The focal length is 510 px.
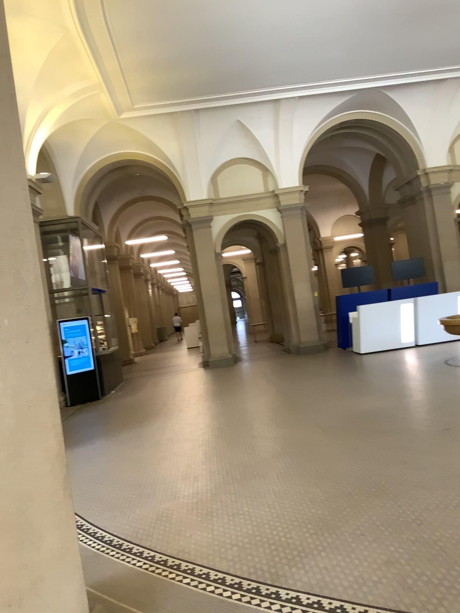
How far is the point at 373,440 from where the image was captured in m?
4.89

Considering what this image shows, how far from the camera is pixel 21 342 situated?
2.03 metres

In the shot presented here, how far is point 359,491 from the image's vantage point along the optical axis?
384 centimetres

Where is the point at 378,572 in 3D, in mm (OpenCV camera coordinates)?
(788, 1429, 2730)

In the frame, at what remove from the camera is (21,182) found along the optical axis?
214cm

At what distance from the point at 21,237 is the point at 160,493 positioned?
9.82ft

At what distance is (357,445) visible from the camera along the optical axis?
4.83 meters

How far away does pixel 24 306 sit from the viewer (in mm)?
2057

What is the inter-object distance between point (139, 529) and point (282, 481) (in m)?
1.23

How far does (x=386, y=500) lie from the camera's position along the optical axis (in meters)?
3.61

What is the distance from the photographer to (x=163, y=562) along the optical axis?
3188 millimetres

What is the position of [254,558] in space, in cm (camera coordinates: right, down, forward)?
(14, 153, 308)

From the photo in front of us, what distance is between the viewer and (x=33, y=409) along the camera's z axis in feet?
6.72

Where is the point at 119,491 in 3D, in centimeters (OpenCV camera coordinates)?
(-100, 168, 461)

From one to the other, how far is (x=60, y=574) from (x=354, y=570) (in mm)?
1587
